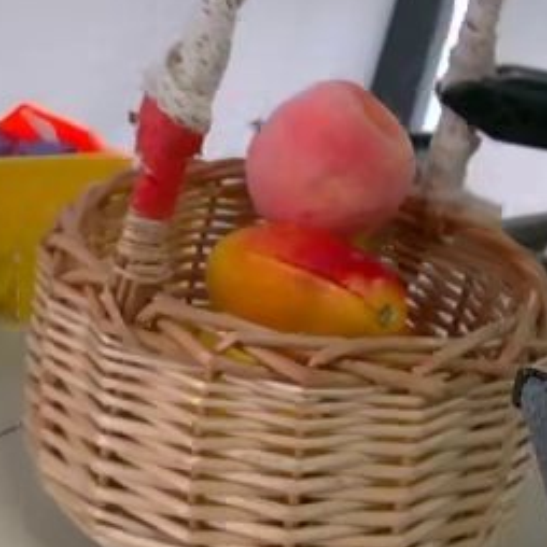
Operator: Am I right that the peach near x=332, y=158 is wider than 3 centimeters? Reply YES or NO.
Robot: YES
